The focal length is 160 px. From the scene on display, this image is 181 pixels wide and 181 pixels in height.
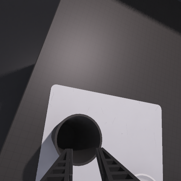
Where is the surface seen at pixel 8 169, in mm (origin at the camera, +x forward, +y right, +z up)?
(254, -135, -132)

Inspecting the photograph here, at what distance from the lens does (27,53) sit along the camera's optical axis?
1145 millimetres

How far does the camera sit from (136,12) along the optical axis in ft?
1.457

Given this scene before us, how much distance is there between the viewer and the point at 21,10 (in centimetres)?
120.0

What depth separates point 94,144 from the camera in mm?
232

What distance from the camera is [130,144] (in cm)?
34.8

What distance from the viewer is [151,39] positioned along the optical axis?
0.441 metres

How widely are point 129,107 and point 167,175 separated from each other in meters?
0.172

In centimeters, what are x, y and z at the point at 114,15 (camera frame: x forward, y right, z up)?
(41.3, 6.1, 19.1)

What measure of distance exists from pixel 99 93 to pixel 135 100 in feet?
0.298

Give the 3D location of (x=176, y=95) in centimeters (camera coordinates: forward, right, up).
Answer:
(43.1, 22.2, -1.2)

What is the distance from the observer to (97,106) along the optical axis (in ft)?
1.110

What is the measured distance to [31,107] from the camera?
28.9 centimetres

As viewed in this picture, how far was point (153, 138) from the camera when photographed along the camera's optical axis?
1.221 feet
